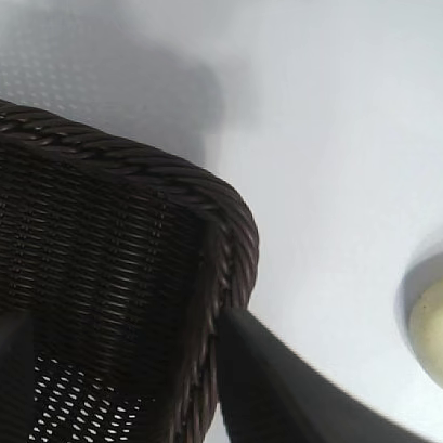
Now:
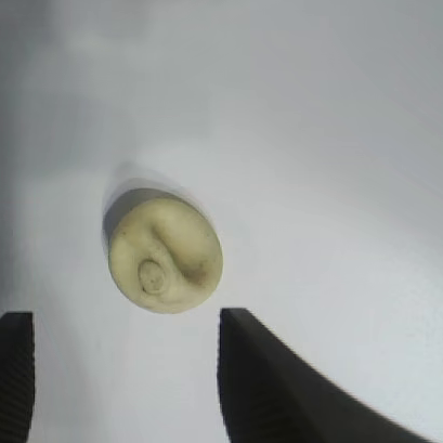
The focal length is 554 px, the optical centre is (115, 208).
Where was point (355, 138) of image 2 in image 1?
out of view
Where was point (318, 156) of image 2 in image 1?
out of view
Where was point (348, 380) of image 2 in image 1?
out of view
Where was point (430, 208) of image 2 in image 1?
out of view
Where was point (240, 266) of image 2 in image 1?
out of view
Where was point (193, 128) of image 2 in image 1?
out of view
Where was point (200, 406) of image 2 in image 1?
out of view
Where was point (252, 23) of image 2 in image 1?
out of view
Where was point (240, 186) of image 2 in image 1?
out of view
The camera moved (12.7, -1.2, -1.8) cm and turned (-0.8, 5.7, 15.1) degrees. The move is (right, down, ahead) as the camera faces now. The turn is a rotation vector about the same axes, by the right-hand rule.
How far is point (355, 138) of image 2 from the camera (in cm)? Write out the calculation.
Match in image 1: out of view, so can't triangulate
Estimated depth: about 28.1 cm
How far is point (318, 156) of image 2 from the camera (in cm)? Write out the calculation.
Match in image 1: out of view, so can't triangulate
Estimated depth: about 28.6 cm
